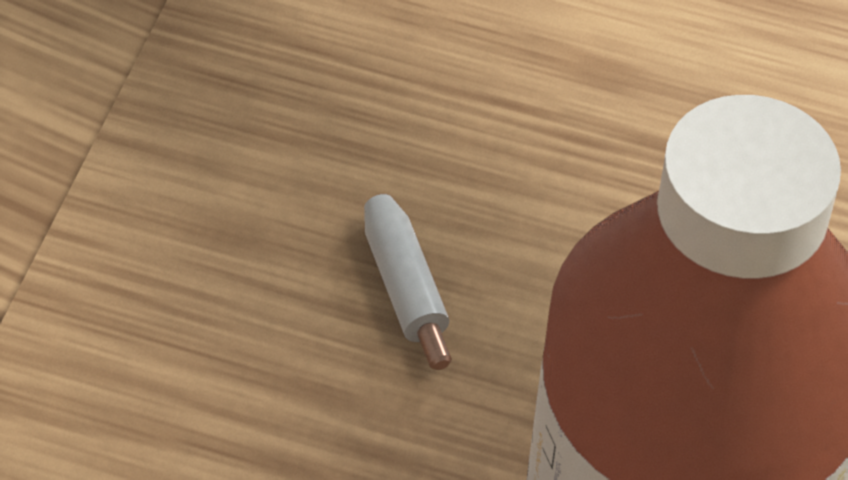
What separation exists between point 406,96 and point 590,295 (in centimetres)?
19.4

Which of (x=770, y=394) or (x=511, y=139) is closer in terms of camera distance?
(x=770, y=394)

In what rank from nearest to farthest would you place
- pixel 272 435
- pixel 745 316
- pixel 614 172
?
pixel 745 316 < pixel 272 435 < pixel 614 172

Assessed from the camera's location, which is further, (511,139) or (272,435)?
(511,139)

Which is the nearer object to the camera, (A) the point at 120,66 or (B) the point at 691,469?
(B) the point at 691,469

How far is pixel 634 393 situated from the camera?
47.2 centimetres

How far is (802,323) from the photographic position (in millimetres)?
465

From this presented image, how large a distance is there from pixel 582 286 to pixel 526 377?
13.5cm

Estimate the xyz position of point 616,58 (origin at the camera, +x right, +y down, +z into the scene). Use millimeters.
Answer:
(49, -46, 675)

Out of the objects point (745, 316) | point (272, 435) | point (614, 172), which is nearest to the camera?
point (745, 316)

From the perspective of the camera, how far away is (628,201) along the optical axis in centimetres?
64.8

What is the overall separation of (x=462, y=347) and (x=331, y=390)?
0.033m

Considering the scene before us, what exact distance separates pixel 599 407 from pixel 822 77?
221 mm

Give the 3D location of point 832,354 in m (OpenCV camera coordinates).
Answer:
(0.073, 0.020, 0.471)

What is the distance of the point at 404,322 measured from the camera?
2.017 feet

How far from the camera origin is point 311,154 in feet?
2.143

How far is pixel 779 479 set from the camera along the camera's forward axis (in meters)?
0.479

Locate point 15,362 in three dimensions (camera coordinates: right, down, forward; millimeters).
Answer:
(-95, 28, 614)

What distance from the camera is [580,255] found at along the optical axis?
491 millimetres

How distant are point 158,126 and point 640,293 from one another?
0.219 meters

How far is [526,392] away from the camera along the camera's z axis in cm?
61.4

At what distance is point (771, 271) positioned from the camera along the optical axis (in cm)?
45.2

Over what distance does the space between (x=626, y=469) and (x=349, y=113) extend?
201 millimetres
